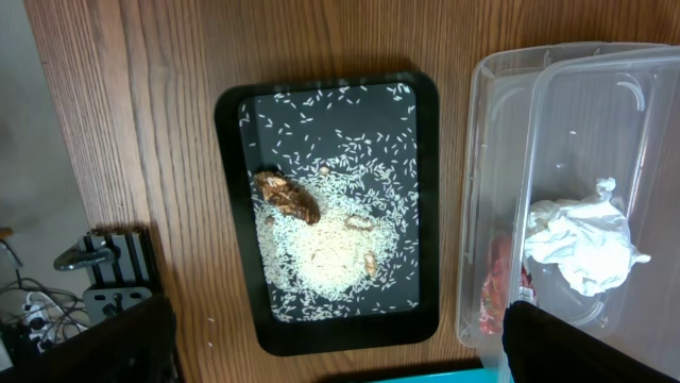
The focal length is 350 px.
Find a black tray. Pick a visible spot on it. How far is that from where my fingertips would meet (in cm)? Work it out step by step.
Where the fingertips would meet: at (338, 314), depth ≈ 9.5 cm
Black tray: at (405, 326), depth ≈ 39.4 cm
Forward = object depth − fingertip depth = 39.4 − 9.5 = 29.9 cm
Right of the fingertips ≈ 7.3 cm
Down from the fingertips ≈ 11.9 cm
Total distance = √(forward² + right² + down²) = √(29.9² + 7.3² + 11.9²) = 33.0 cm
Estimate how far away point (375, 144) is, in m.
0.329
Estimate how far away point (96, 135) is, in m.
0.318
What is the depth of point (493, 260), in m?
0.337
